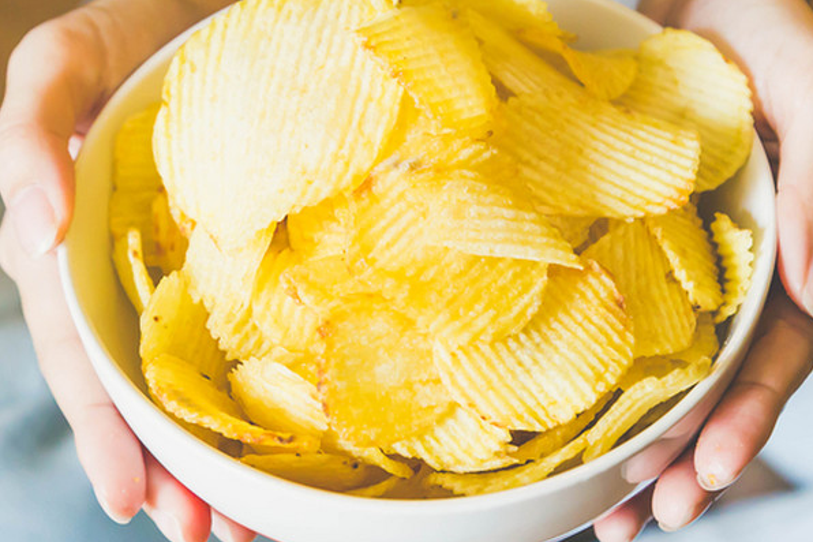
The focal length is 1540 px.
Q: Depth estimate for the pile of potato chips, please. Use m.
A: 0.359
Q: what is distance between the pile of potato chips seen at (424, 227) and the potato chip seen at (276, 105)
Use m.
A: 0.048
